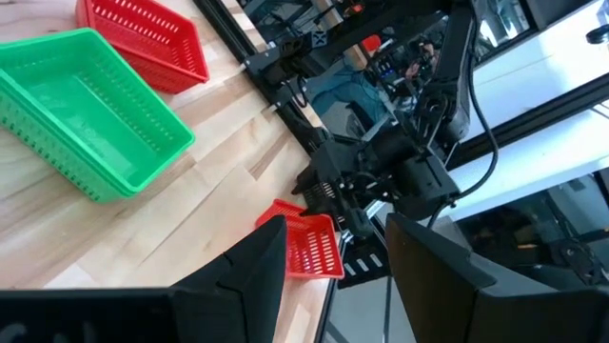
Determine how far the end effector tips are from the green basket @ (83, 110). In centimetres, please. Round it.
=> About 36 cm.
